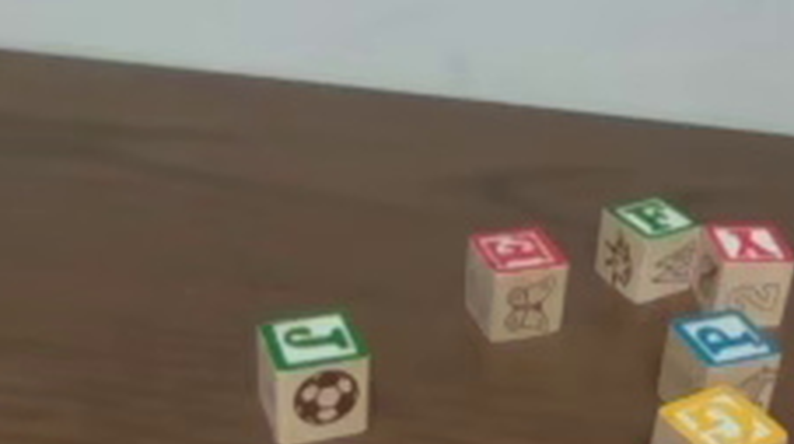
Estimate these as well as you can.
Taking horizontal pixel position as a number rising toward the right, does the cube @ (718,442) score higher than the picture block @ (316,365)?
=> Yes.
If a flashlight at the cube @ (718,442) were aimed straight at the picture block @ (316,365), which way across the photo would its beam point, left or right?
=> Left.
